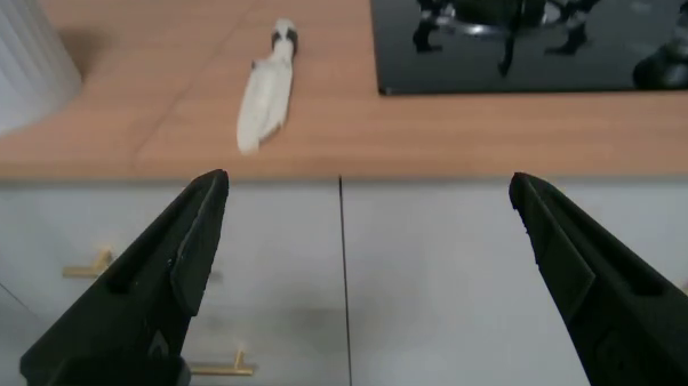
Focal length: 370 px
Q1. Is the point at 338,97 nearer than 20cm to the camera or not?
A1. No

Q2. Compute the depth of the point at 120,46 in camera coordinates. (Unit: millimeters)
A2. Around 420mm

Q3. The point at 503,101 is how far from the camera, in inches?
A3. Around 12.8in

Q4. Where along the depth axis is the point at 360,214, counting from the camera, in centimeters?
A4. Around 34.0cm

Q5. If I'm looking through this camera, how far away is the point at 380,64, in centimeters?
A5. Around 36.7cm

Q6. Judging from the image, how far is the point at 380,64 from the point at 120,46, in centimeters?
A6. Around 29.5cm

